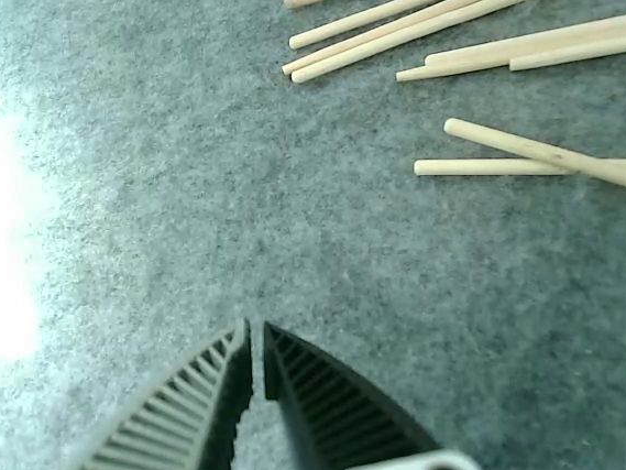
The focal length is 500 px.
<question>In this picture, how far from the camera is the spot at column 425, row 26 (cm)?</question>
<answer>20.3cm</answer>
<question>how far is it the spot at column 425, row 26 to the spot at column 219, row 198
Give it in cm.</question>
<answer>10.8cm</answer>
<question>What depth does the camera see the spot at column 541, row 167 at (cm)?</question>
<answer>16.6cm</answer>
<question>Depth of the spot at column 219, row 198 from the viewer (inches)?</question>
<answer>7.9in</answer>
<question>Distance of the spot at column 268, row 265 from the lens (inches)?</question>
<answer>7.1in</answer>
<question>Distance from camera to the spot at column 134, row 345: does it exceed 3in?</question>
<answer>Yep</answer>
